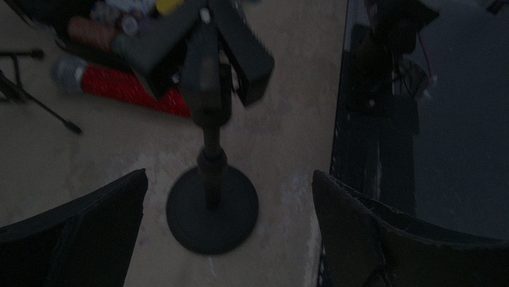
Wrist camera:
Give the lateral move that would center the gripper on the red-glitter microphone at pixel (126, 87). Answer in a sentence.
The off-center distance of the red-glitter microphone at pixel (126, 87) from the gripper centerline is 5.8 inches left.
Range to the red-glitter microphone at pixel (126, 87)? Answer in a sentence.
In camera coordinates, the red-glitter microphone at pixel (126, 87) has a depth of 14.6 inches.
